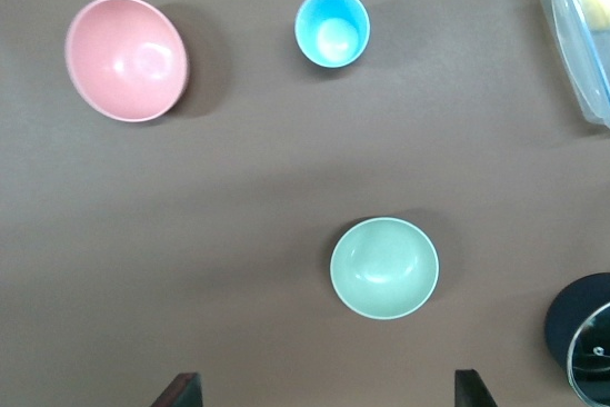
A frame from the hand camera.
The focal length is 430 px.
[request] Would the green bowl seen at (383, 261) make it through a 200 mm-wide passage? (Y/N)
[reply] Y
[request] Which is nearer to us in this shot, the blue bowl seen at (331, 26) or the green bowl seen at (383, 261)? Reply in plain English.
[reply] Going with the blue bowl.
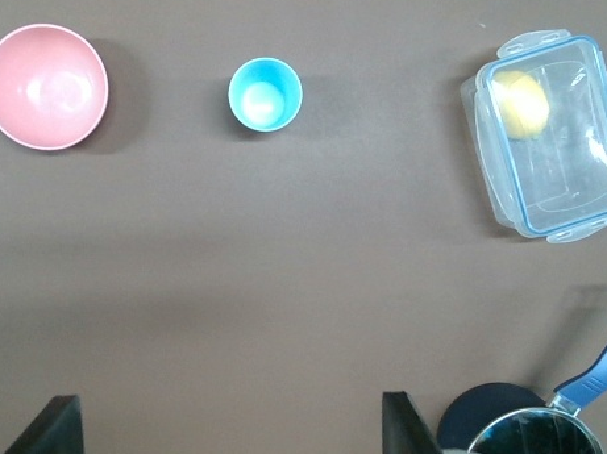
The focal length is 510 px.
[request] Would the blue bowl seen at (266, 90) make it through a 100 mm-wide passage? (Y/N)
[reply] Y
